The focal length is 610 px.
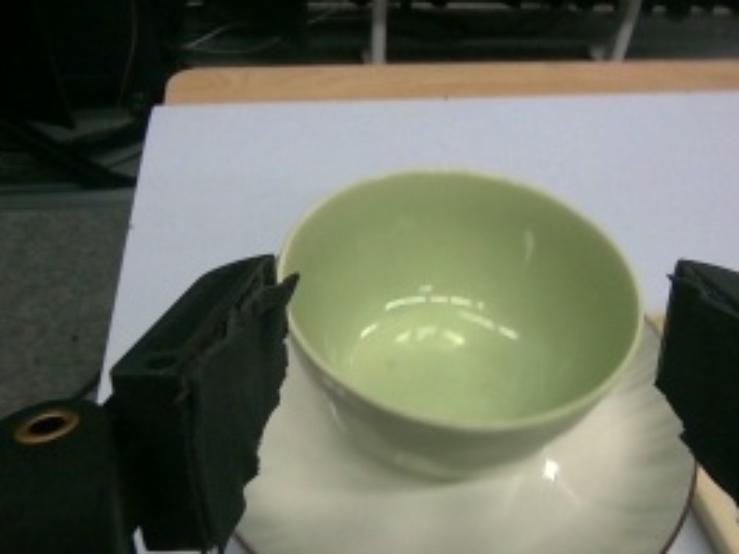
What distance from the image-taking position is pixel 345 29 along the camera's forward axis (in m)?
1.873

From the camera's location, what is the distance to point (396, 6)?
204.6cm

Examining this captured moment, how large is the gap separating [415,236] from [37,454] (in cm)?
19.7

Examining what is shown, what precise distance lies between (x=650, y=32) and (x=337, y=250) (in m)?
2.253

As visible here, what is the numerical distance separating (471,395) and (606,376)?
6.5 centimetres

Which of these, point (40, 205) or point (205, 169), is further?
point (40, 205)

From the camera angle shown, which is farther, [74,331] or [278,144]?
[74,331]

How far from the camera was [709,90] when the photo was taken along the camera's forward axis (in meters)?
0.501

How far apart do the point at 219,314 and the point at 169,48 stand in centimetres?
149.8

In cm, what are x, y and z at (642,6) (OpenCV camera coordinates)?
(100.7, -99.7, 215.7)

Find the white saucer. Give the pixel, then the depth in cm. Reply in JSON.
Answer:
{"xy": [482, 533], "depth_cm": 20.3}

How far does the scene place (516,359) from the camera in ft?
0.822

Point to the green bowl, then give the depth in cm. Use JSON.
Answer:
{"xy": [460, 323], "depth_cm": 26.1}

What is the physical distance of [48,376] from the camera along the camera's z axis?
39.11 inches

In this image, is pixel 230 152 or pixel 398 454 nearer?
pixel 398 454

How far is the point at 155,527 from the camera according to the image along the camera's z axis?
73 millimetres

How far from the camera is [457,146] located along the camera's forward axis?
1.246ft

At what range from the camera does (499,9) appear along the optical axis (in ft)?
6.898

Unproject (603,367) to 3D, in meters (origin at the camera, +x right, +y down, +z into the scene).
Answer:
(0.078, 0.030, 0.197)
